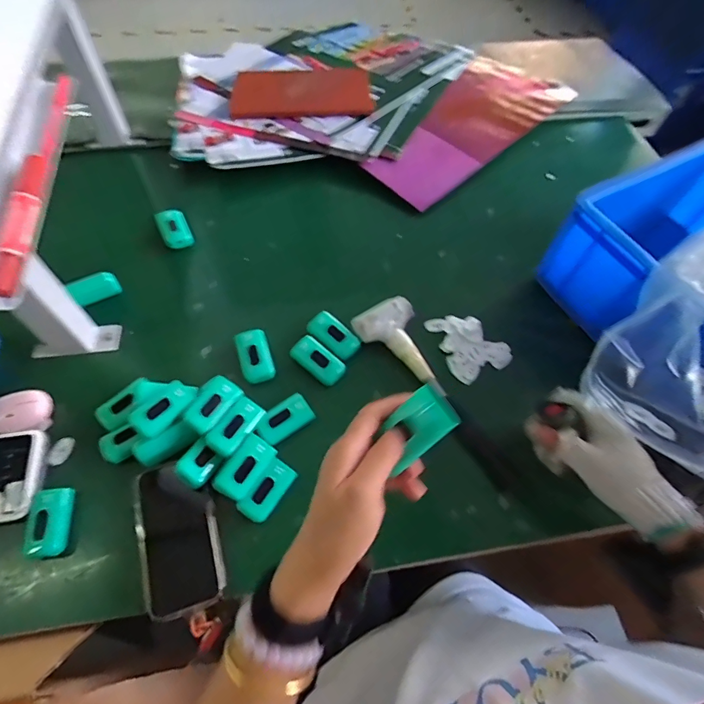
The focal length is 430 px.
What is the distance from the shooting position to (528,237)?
1.998 feet

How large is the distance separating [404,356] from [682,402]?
0.290 metres

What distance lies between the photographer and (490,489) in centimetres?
49.6

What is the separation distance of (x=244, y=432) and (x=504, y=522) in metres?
0.307

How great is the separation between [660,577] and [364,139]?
758 mm

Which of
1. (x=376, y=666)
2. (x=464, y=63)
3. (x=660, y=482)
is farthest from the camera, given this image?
(x=464, y=63)

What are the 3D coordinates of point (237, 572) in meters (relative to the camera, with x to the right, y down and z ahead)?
(-0.120, 0.230, 0.445)

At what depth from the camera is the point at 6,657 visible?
38.9cm

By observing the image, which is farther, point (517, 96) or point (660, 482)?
point (517, 96)

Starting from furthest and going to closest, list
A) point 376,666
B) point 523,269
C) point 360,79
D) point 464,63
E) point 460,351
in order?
point 464,63, point 360,79, point 523,269, point 460,351, point 376,666

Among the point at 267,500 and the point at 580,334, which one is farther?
the point at 580,334

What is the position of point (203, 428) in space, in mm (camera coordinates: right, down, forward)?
(-163, 85, 471)

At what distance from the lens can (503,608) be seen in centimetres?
51.7

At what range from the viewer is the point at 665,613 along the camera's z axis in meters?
0.421

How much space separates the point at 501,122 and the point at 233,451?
3.187 feet

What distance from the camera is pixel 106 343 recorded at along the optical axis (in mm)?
566

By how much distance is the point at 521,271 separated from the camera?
642 mm

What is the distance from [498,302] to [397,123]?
1.277 ft

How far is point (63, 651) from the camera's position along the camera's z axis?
38.4 cm

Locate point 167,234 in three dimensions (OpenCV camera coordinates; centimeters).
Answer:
(-28.4, -18.0, 65.7)

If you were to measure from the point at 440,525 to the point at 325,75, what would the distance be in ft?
2.618

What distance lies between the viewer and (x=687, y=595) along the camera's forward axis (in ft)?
1.320

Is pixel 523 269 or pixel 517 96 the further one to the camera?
pixel 517 96
